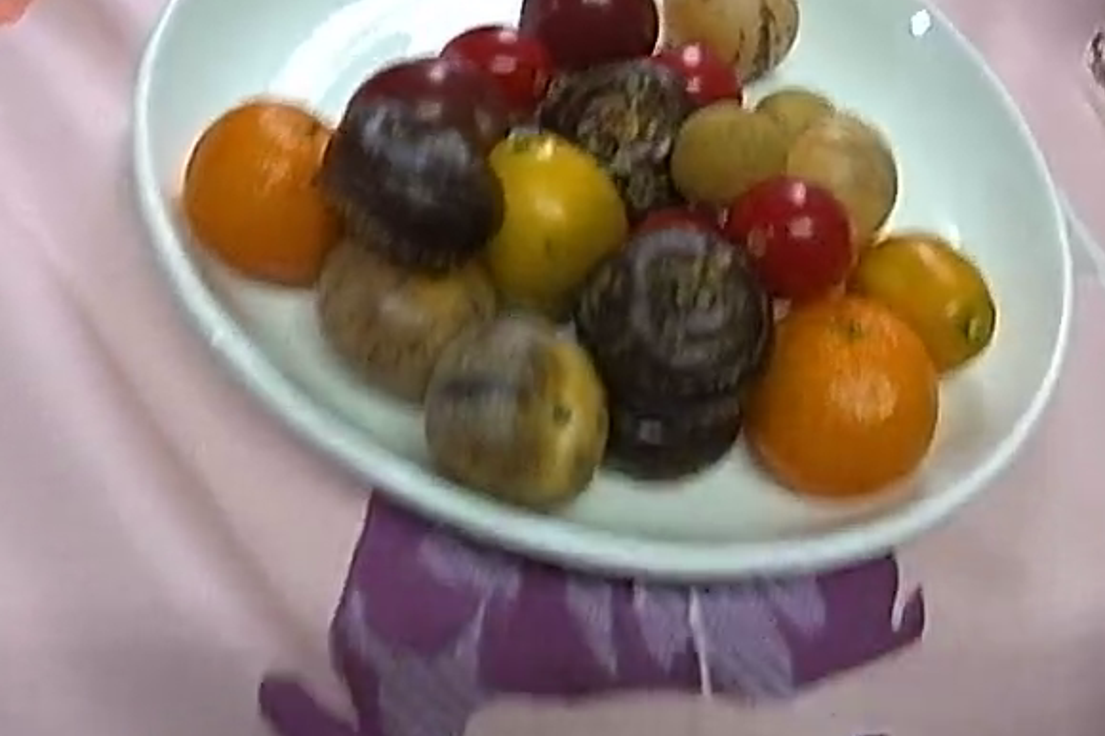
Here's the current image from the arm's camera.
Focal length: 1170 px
the dark brown fruit at column 408, row 178 measured width: 39 mm
the dark brown fruit at column 408, row 178 observed depth: 235 mm
